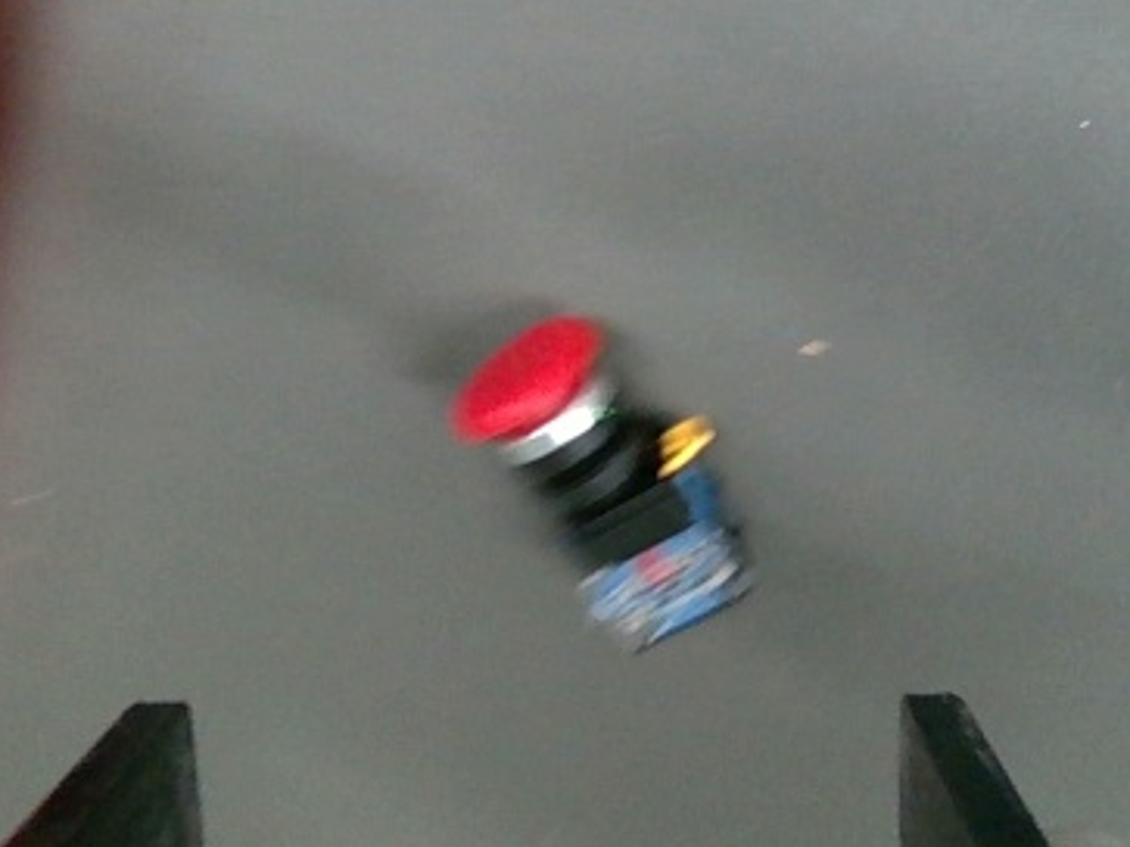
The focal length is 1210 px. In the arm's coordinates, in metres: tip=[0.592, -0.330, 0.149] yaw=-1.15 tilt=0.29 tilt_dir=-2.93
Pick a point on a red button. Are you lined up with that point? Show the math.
Red button: at (533, 378)
Spot straight below the gripper: (622, 356)
Gap right in the picture ≈ -0.019 m
Gap up in the picture ≈ 0.003 m
Picture right, in the arm's axes = (cos(yaw), sin(yaw)) = (cos(-1.15), sin(-1.15)) = (0.408, -0.913)
Picture up, in the arm's axes = (-sin(yaw), cos(yaw)) = (0.913, 0.408)
Move = gap right × picture right + gap up × picture up = -0.019 × (0.408, -0.913) + 0.003 × (0.913, 0.408) = (-0.005, 0.019) m
New position = tip + move = (0.592, -0.330) + (-0.005, 0.019) = (0.587, -0.311) m
Length of the move = √((-0.005)² + 0.019²) = 0.01965 m
Lined up (within 0.02 m)? 0.01965 < 0.02, so yes
